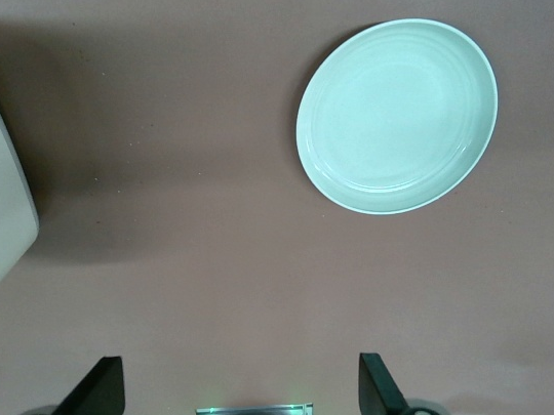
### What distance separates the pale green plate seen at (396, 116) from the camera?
40.4 centimetres

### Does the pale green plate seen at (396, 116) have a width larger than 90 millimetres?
yep

